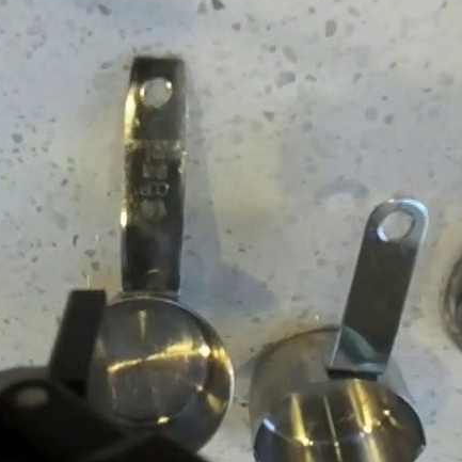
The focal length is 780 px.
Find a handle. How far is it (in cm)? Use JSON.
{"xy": [383, 271], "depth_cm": 25.5}
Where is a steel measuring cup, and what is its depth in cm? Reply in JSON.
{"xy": [336, 426], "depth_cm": 26.4}
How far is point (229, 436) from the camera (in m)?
0.297
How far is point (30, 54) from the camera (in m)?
0.227
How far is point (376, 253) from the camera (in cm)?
25.4
